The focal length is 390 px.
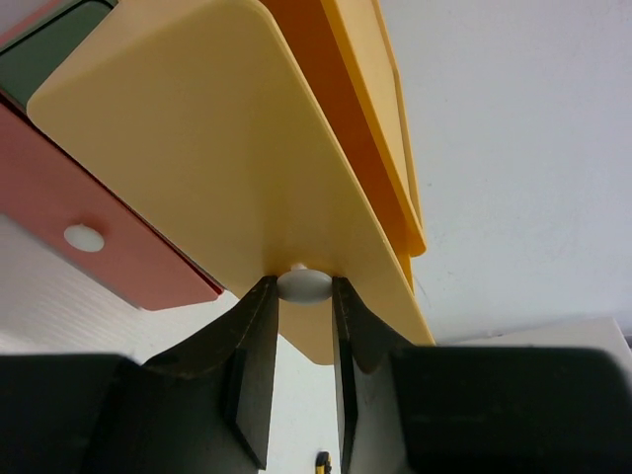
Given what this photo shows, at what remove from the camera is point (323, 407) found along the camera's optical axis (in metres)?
0.57

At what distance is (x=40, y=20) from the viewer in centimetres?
14.0

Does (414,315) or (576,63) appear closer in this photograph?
(414,315)

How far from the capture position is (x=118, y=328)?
275 millimetres

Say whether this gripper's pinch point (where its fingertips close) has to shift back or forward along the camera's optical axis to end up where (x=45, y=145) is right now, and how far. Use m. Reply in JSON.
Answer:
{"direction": "forward", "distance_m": 0.027}

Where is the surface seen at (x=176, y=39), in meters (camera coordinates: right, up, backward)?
(-0.029, 0.042, -0.079)

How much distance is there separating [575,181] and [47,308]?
0.67m

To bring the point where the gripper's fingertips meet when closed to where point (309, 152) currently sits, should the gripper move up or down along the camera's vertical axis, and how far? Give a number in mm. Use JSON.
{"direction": "up", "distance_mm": 40}

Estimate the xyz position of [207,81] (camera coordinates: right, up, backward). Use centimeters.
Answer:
(-2.5, 3.6, -8.6)

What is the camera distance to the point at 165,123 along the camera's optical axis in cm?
9.5

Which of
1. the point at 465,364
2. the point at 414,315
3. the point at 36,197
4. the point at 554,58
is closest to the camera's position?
the point at 465,364

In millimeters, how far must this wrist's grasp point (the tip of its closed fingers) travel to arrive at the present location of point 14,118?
146

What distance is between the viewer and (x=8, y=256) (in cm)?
21.7

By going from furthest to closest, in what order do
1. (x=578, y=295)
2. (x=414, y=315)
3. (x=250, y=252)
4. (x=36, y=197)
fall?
(x=578, y=295) → (x=36, y=197) → (x=414, y=315) → (x=250, y=252)

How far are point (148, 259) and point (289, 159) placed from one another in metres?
0.17

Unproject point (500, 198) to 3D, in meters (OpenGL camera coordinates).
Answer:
(0.290, 0.069, -0.613)

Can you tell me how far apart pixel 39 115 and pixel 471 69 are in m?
0.46

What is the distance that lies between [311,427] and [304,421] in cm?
2.2

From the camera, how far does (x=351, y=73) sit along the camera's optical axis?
14.8cm

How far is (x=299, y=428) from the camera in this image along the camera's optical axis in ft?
1.60

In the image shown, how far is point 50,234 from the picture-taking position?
0.23 meters

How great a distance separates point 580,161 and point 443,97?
0.786 feet

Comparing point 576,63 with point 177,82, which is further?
point 576,63

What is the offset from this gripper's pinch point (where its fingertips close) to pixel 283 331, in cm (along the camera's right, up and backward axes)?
(-1.0, -2.4, -2.4)

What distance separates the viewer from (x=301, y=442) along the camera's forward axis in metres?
0.48

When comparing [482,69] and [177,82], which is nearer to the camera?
[177,82]

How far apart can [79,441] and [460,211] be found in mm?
660
